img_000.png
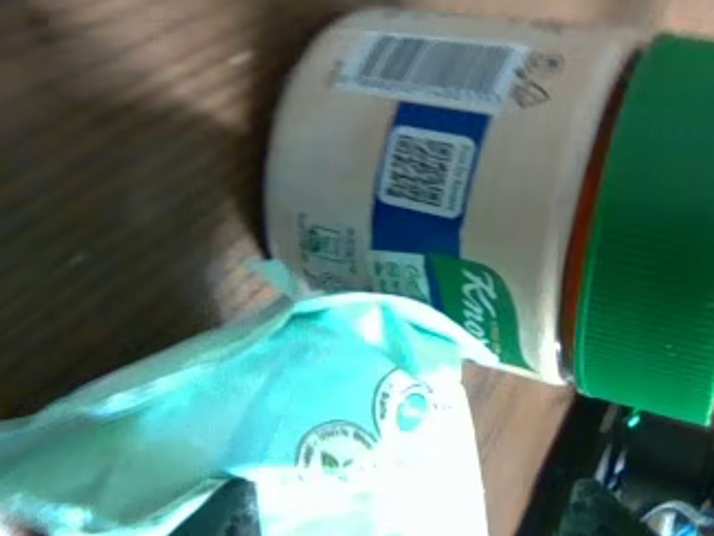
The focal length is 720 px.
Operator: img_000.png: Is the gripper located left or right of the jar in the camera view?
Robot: left
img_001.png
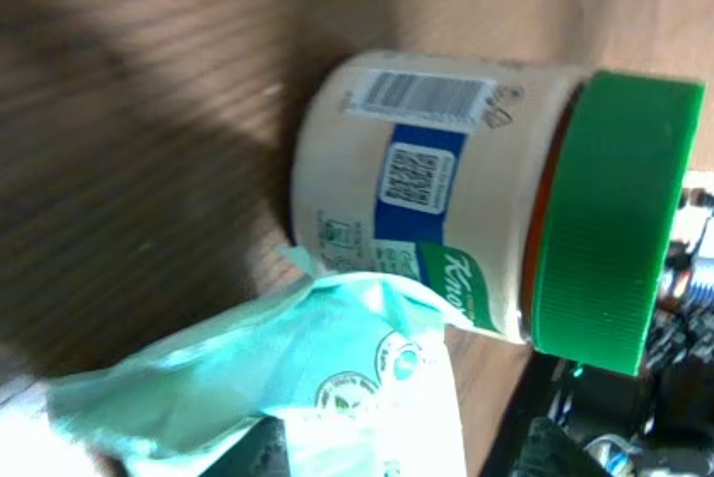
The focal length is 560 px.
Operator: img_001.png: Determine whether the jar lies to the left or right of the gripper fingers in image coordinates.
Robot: right
